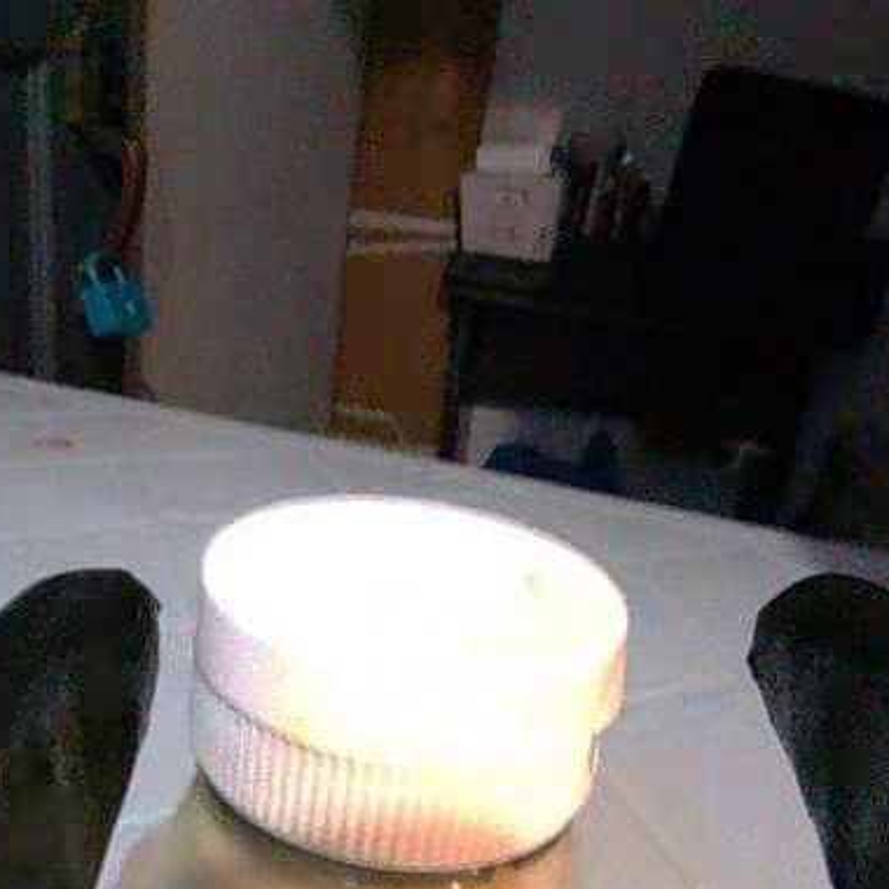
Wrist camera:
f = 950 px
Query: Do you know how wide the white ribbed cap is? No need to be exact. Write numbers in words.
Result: Thirty-nine millimetres
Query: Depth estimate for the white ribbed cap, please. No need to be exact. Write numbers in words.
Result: Seventy-five millimetres
